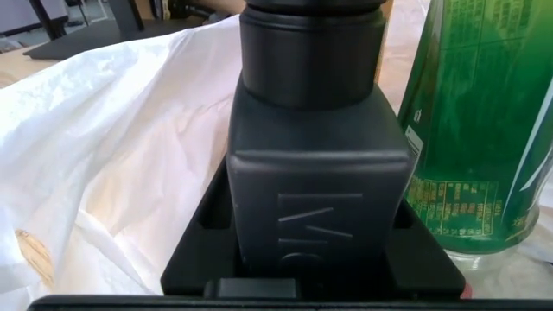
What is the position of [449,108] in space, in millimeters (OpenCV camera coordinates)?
(57, -16, 93)

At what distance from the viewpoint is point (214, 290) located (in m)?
0.06

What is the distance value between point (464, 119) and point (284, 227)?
72mm

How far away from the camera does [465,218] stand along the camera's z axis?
4.26 inches

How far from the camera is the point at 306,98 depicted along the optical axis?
6.1 cm

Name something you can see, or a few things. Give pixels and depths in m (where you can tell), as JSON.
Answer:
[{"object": "green bottle", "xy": [479, 130], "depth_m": 0.091}, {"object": "white bag", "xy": [112, 155]}, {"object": "black bottle", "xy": [315, 173], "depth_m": 0.054}]

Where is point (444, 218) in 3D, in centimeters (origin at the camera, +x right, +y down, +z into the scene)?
(6.6, 2.4, 11.1)

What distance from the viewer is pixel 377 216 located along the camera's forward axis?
0.06m

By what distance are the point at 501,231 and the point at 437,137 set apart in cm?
4.6

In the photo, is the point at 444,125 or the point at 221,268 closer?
the point at 221,268

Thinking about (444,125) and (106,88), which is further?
(106,88)

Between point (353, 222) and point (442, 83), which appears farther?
point (442, 83)

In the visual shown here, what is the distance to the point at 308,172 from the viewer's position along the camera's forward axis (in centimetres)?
5.3

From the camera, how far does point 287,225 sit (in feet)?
0.20

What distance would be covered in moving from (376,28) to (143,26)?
1.777 feet

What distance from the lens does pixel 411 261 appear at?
71mm

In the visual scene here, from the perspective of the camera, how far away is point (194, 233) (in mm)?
76

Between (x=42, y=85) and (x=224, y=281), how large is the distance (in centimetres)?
11.2
